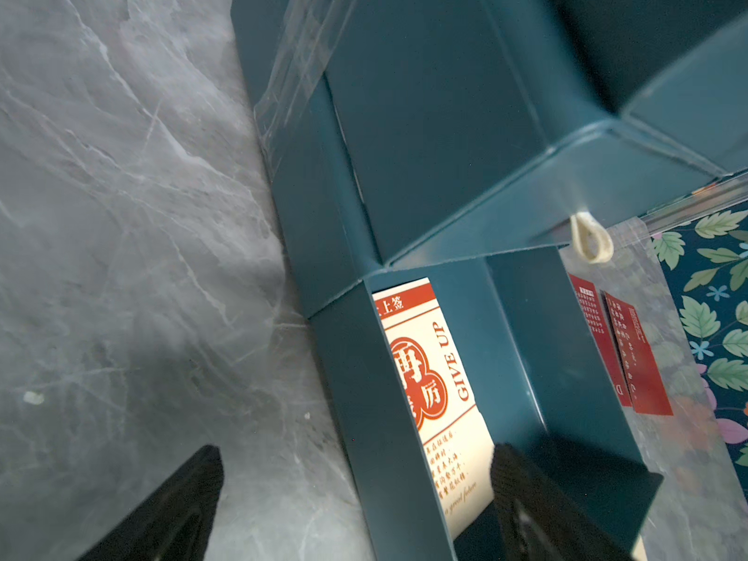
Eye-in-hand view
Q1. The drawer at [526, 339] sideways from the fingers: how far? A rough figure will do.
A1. 5in right, approximately.

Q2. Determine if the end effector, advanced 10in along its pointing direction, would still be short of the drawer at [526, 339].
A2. No

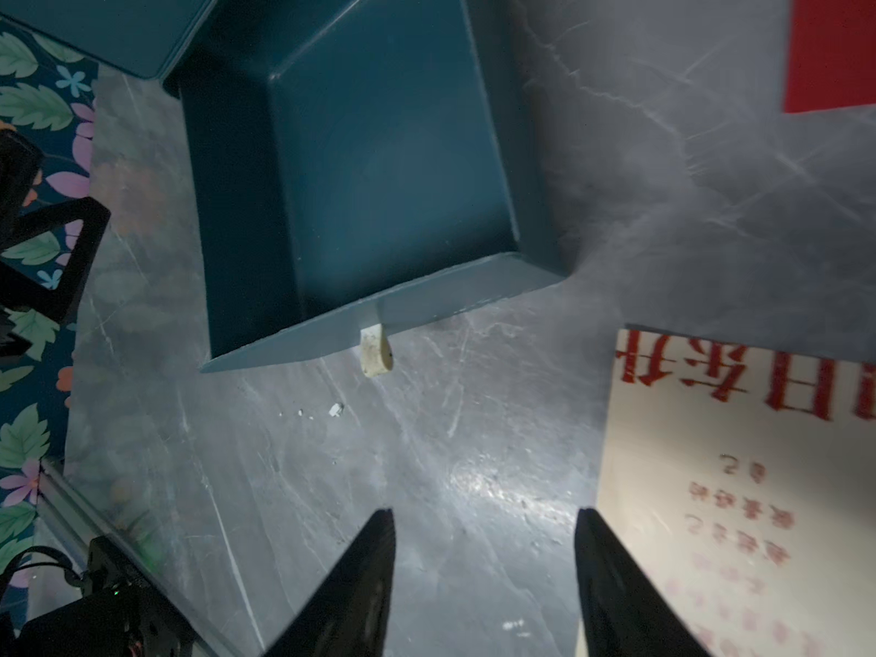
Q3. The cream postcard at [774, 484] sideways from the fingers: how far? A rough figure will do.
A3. 4in right, approximately.

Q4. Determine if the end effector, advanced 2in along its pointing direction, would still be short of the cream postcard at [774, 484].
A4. No

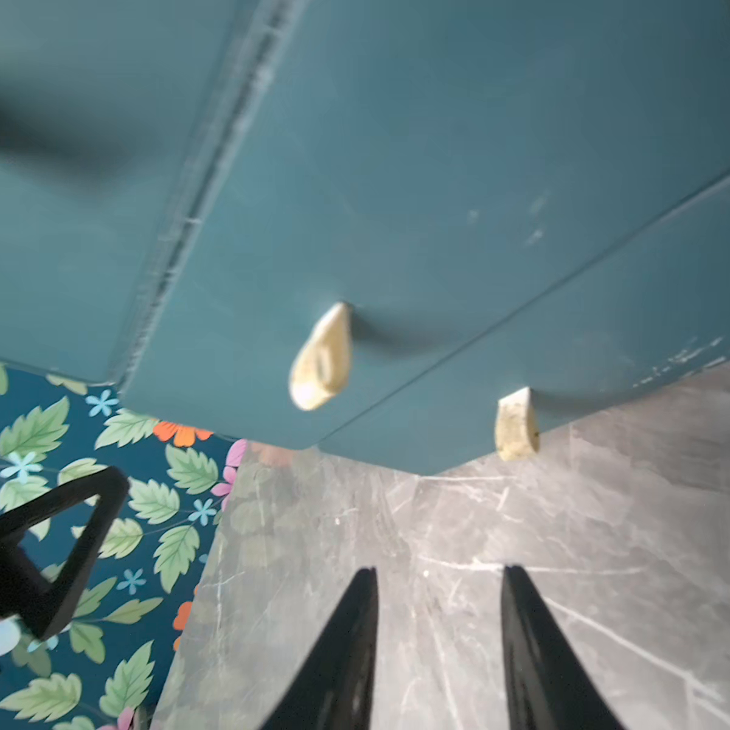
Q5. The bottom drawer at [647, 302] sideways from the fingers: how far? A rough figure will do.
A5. 2in right, approximately.

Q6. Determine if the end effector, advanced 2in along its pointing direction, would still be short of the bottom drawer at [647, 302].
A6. No

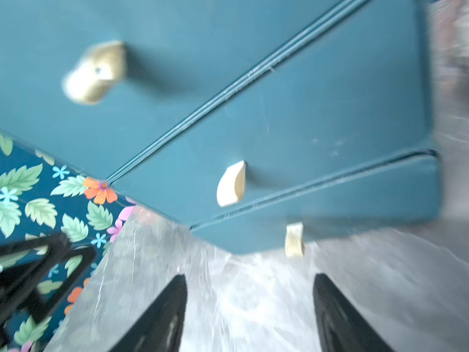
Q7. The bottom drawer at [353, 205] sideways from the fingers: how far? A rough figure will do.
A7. 3in right, approximately.

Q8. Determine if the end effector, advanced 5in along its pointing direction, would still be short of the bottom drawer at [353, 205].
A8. No

